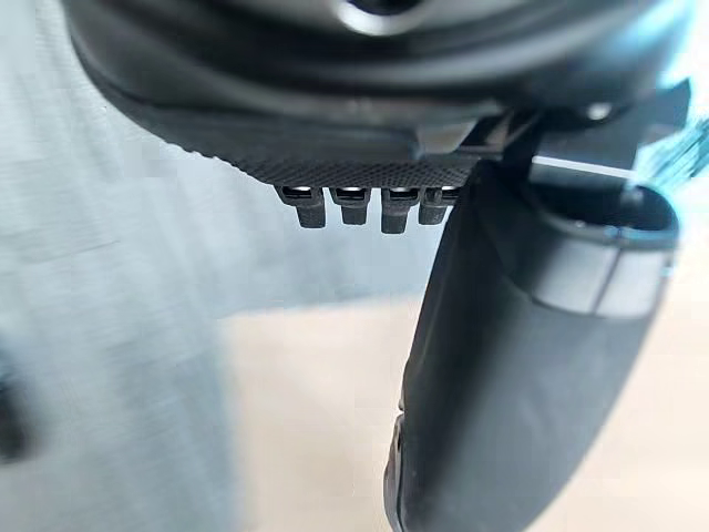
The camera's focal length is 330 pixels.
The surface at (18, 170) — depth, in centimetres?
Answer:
45.8 centimetres, roughly.
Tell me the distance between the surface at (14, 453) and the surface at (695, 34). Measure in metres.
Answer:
Around 0.703 metres.
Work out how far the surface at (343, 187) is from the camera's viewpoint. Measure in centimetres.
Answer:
It's about 8.8 centimetres away.
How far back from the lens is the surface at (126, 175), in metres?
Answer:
The surface at (126, 175) sits about 0.544 metres away.
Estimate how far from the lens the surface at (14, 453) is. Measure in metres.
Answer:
I'd say 0.430 metres.
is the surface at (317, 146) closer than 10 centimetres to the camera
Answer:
yes
